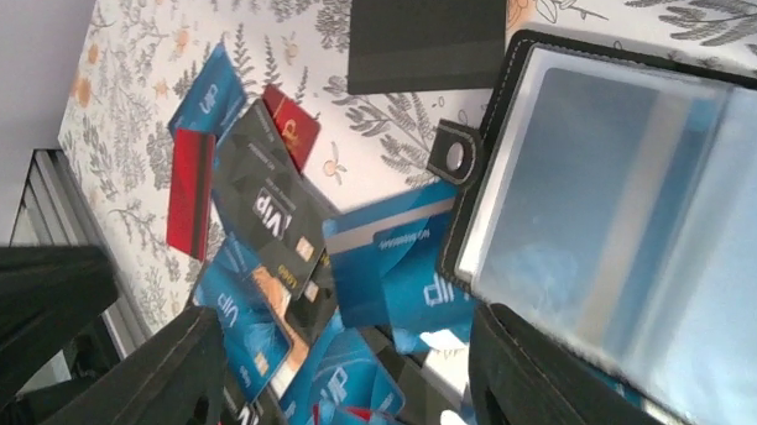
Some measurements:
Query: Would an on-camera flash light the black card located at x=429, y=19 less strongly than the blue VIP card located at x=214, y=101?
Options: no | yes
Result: no
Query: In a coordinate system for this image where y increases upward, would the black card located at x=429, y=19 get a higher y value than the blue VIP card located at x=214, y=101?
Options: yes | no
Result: yes
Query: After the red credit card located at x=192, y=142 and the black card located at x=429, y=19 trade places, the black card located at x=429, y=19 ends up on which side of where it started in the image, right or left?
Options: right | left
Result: left
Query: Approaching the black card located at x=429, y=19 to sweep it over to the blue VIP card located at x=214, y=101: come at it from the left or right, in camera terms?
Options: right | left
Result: right
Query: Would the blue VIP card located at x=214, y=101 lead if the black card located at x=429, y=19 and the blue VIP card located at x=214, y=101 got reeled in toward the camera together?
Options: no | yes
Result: no
